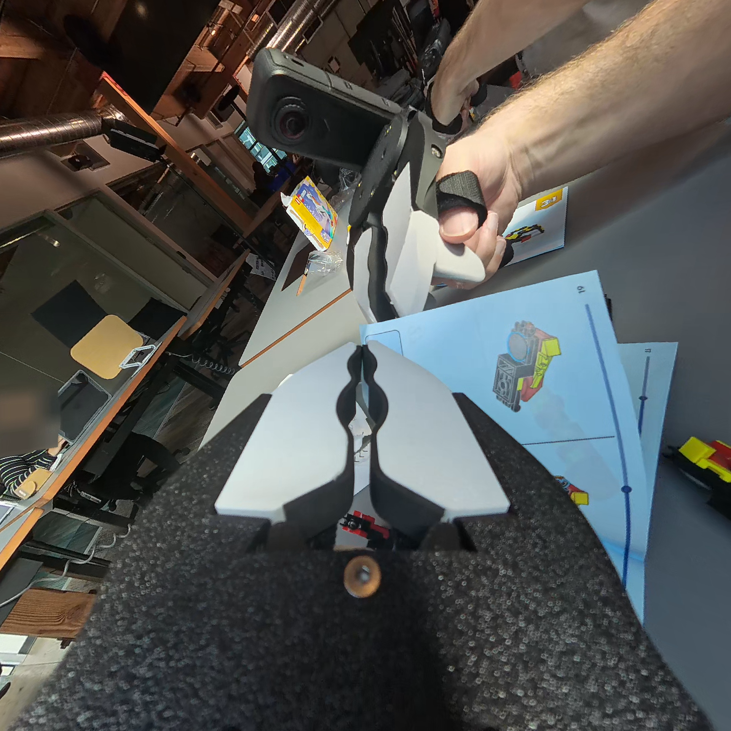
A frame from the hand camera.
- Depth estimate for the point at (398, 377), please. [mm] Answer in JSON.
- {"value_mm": 102}
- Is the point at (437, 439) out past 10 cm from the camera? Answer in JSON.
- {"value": false}
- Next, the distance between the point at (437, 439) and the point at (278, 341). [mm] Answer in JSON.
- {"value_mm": 597}
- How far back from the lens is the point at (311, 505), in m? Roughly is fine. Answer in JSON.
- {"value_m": 0.07}
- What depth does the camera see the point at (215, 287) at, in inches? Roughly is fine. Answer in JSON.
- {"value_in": 107}
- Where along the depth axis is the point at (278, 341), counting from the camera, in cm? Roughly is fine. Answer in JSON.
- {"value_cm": 64}
